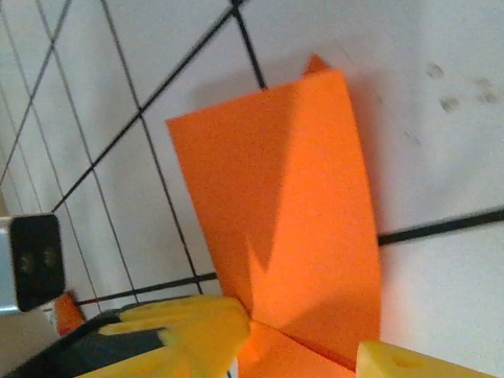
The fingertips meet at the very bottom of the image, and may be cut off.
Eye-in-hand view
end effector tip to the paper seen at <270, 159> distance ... 7.9 cm
